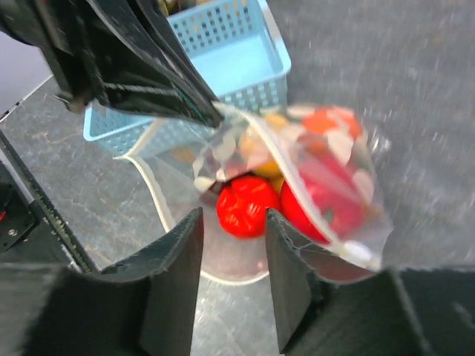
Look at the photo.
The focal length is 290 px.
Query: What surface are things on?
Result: A grey speckled surface
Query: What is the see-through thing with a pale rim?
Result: An open clear bag
Query: Are the gripper fingertips closer than 50 centimetres to the blue basket near x=252, y=96? Return a boolean.
Result: true
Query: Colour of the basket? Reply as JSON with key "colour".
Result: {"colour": "light blue"}
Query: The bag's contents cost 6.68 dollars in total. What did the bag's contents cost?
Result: The bag's contents cost 6.68 dollars in total.
